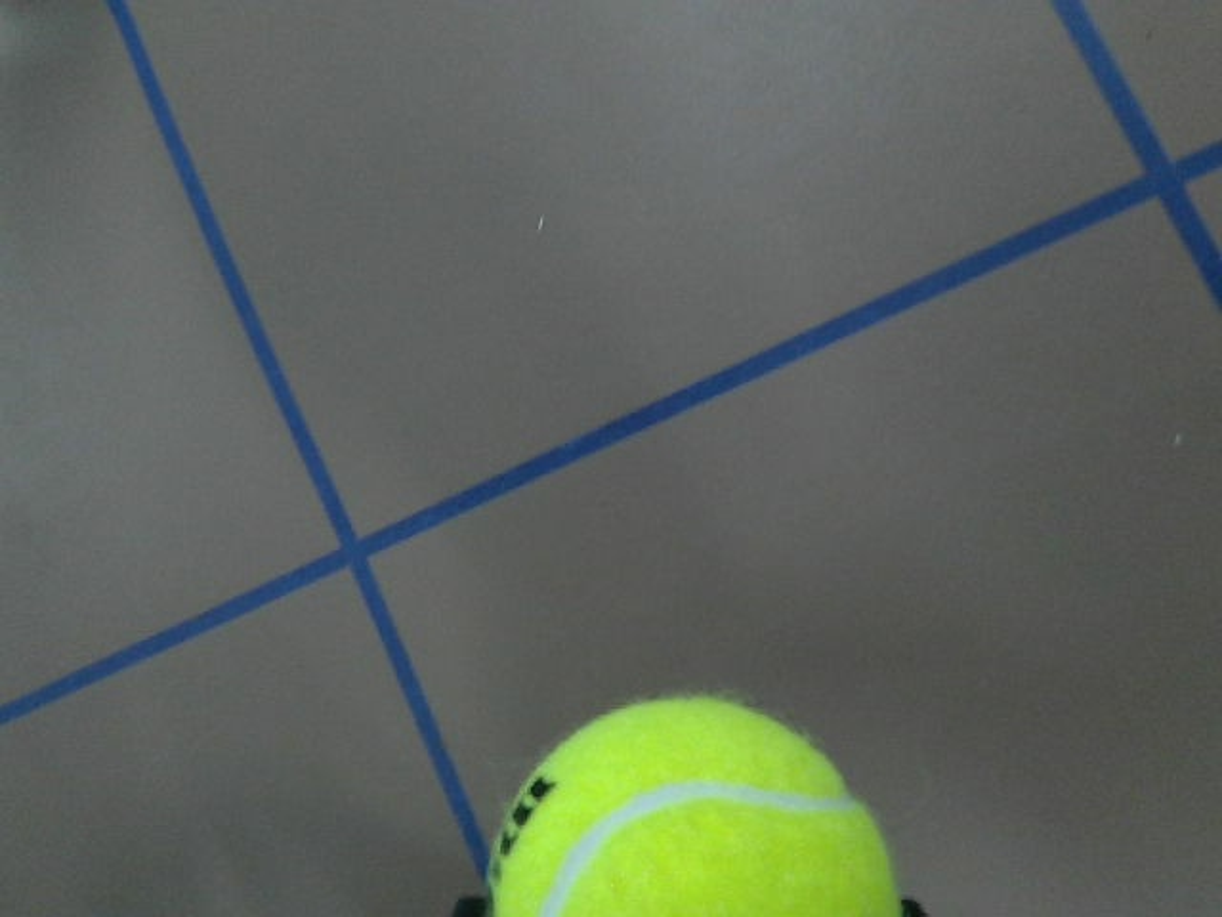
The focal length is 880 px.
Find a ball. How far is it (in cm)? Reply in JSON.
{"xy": [680, 807], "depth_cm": 13.7}
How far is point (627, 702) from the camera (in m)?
0.403
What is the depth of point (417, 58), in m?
0.427
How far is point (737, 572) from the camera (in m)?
0.391
